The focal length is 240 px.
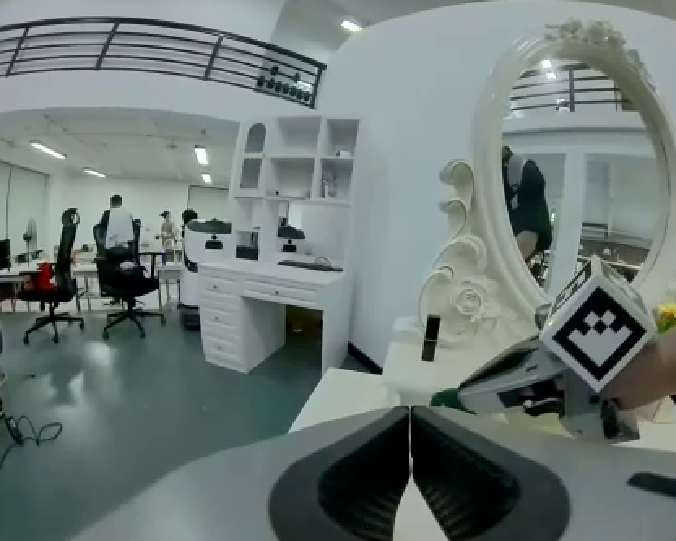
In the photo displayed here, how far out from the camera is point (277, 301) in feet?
5.029

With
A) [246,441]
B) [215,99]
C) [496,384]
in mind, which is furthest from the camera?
[215,99]

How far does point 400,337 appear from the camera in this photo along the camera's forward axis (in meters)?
0.410

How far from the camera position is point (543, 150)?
7.084 ft

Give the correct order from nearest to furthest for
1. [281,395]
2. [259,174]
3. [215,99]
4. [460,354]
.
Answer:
[460,354]
[281,395]
[259,174]
[215,99]

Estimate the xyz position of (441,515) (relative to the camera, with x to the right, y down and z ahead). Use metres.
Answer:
(0.034, 0.098, 0.065)

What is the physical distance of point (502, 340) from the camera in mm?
357

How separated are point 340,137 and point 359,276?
1105 mm

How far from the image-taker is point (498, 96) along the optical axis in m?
0.314

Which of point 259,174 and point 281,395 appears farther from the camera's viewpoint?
point 259,174

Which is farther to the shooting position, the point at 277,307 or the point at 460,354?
the point at 277,307

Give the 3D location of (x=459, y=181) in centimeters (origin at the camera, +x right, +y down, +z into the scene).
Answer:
(18.9, -15.1, 35.6)

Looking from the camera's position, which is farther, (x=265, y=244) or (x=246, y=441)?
(x=265, y=244)

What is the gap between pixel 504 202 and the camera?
1.084 feet

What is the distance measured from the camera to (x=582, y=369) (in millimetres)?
106

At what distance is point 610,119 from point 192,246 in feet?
14.963

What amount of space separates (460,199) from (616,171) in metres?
3.137

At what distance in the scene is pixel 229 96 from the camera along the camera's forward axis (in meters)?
2.856

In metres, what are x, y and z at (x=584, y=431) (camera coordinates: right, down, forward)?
(0.193, 0.134, 0.110)

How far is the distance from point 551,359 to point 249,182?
7.005ft

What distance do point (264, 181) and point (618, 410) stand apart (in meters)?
2.064

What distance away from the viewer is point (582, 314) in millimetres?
108

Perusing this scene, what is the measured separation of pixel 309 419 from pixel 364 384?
13.6 centimetres
